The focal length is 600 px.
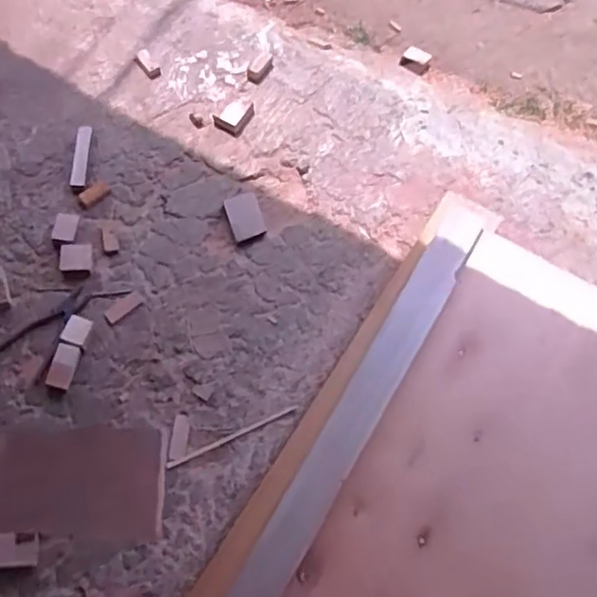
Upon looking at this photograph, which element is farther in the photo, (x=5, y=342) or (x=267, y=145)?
(x=267, y=145)

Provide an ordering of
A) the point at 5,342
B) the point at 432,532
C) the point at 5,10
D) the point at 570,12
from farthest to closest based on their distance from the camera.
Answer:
the point at 570,12
the point at 5,10
the point at 5,342
the point at 432,532

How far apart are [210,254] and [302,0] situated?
883 mm

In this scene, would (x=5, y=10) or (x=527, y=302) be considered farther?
(x=5, y=10)

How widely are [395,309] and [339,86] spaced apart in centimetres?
60.4

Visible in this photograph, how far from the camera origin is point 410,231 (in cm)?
129.0

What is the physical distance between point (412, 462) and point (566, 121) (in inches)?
38.71

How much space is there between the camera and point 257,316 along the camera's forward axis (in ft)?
3.967

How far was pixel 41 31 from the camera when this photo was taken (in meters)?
1.427

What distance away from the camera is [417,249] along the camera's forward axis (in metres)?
1.208

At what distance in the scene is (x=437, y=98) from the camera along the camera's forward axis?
143.4cm

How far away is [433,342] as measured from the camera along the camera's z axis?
1109 millimetres

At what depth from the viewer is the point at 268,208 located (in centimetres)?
130.1

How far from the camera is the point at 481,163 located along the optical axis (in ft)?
4.434

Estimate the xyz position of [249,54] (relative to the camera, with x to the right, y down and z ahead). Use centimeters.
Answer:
(-12.1, -60.3, 143.4)

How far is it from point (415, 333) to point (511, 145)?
56.6 cm

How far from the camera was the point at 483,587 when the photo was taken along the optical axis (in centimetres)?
98.3

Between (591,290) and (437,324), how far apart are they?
315mm

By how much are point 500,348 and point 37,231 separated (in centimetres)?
94.2

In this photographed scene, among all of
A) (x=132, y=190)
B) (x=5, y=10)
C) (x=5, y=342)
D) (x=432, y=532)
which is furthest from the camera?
(x=5, y=10)

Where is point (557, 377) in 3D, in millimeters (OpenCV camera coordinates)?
(453, 134, 1118)

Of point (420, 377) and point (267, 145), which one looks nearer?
point (420, 377)

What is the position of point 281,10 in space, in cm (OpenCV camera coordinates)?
(-4.8, -82.0, 165.0)
